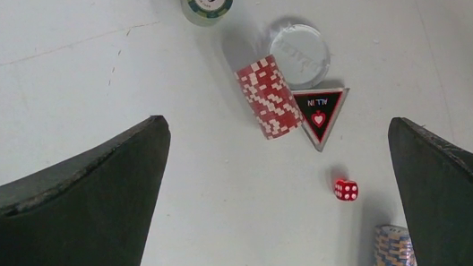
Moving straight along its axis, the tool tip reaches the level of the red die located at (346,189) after 74 millimetres.
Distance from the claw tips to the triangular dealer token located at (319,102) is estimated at 234 millimetres.
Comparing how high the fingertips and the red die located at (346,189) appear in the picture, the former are higher.
